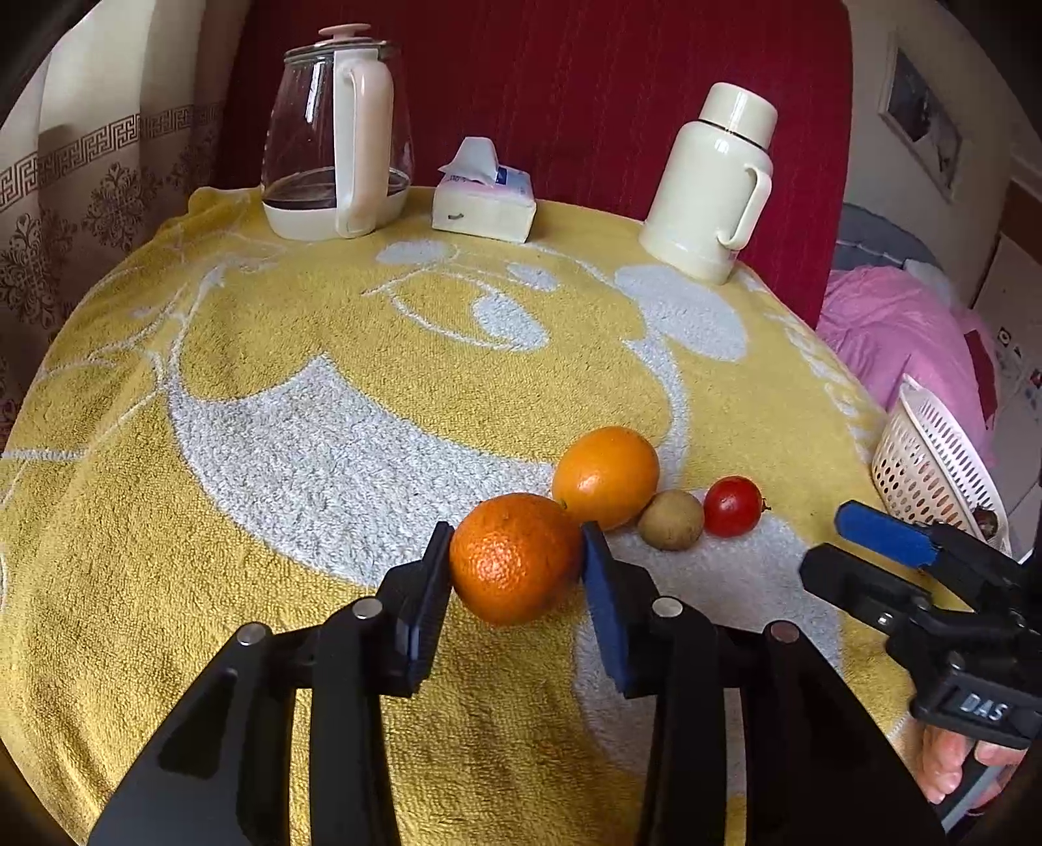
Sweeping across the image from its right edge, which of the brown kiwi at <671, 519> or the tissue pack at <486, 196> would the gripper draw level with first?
the brown kiwi

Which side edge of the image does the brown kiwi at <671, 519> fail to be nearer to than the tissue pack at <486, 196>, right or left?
left

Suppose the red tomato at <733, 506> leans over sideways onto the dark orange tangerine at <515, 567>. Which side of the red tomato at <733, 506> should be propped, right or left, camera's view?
left

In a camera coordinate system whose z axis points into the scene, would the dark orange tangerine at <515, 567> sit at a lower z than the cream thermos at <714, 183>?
yes

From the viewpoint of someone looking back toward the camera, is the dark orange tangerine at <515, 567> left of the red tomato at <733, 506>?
no

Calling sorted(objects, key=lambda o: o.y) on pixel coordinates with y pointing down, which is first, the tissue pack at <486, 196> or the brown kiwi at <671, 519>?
the tissue pack

